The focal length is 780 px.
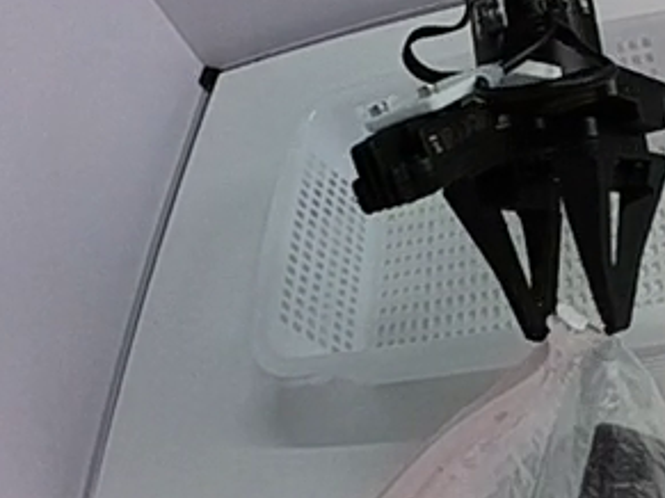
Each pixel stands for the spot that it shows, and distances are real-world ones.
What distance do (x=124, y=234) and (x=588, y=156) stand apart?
0.625 meters

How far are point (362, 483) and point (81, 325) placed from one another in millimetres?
341

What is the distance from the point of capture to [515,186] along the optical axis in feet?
1.069

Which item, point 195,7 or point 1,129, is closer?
point 1,129

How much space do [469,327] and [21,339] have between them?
1.311ft

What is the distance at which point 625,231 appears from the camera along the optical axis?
0.310 metres

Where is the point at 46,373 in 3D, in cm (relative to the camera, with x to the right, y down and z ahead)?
(-26.7, 11.2, 68.6)

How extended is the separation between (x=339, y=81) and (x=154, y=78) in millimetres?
232

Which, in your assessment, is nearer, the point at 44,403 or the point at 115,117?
the point at 44,403

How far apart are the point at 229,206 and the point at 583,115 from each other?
56.2 cm

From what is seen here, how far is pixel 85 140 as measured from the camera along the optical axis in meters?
0.787

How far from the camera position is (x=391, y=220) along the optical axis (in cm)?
67.8

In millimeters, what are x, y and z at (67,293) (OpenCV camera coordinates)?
(-259, 41, 730)

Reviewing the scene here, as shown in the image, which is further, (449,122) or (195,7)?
(195,7)

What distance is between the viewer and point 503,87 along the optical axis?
11.23 inches

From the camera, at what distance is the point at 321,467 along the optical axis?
576 millimetres

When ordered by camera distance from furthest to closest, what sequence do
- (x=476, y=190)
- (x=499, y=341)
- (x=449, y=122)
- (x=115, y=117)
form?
(x=115, y=117) → (x=499, y=341) → (x=476, y=190) → (x=449, y=122)

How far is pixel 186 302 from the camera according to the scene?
752 millimetres

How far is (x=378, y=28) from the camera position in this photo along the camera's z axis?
0.895 meters

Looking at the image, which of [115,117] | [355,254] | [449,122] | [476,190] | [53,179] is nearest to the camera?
[449,122]

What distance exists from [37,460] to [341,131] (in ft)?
1.310

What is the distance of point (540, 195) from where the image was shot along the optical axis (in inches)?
13.17

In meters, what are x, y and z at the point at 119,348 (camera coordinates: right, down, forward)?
(-0.221, 0.100, 0.781)
